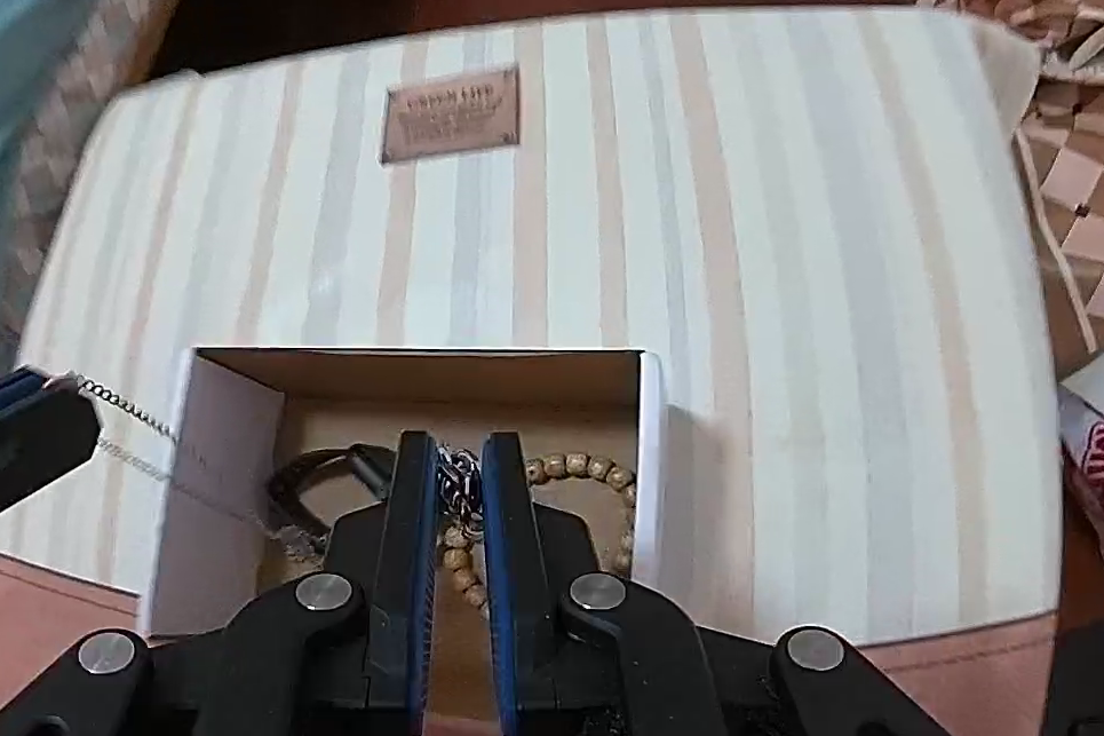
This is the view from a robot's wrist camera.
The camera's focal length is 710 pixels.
Imagine someone sliding the small brown plaque over to the box at (248, 411). Right or left, in the image? Answer in JSON. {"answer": "left"}
Direction in the image for moving the small brown plaque to the box at (248, 411)? Answer up or down. Answer in JSON. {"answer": "down"}
